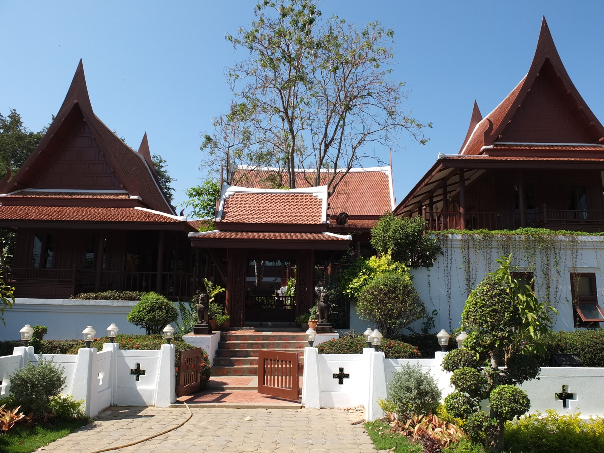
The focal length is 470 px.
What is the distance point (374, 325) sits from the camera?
12633 mm

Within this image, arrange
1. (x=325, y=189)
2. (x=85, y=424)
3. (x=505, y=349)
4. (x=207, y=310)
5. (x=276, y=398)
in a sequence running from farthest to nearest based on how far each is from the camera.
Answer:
(x=325, y=189), (x=207, y=310), (x=276, y=398), (x=85, y=424), (x=505, y=349)

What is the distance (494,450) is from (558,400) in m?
2.30

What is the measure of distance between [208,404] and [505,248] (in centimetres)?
895

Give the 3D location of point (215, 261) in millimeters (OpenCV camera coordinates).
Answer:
(-2496, 995, 13602)

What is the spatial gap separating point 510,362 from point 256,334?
7.19 metres

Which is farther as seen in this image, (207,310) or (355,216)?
(355,216)

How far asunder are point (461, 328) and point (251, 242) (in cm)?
705

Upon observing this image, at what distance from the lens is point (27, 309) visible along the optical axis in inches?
526

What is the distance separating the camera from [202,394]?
30.8 ft

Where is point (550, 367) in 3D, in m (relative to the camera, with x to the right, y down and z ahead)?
(3.89, 2.21, 7.39)

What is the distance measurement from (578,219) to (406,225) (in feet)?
19.8

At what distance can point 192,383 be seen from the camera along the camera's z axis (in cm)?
928

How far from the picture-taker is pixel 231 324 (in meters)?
12.9

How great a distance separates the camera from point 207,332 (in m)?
11.2

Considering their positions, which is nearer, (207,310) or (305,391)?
(305,391)

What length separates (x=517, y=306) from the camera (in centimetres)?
598

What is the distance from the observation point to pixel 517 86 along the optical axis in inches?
684

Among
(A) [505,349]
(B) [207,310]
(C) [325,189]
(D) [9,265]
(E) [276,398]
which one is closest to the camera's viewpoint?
(A) [505,349]

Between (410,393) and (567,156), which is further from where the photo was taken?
(567,156)

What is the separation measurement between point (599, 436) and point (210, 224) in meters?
15.5

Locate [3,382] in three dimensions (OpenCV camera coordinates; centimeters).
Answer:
(-459, 239, 726)

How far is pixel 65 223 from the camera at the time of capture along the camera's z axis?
13820 millimetres
